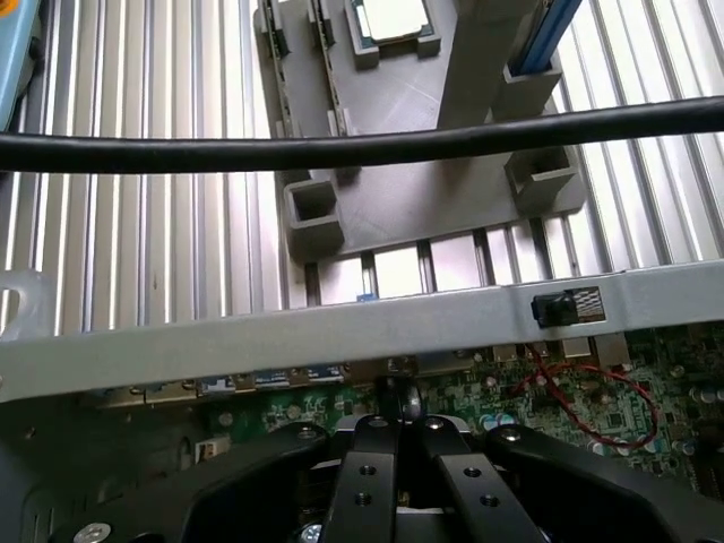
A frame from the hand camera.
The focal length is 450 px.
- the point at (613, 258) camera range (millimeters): 301
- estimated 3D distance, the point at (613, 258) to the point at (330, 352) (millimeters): 255
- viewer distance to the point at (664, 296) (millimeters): 124
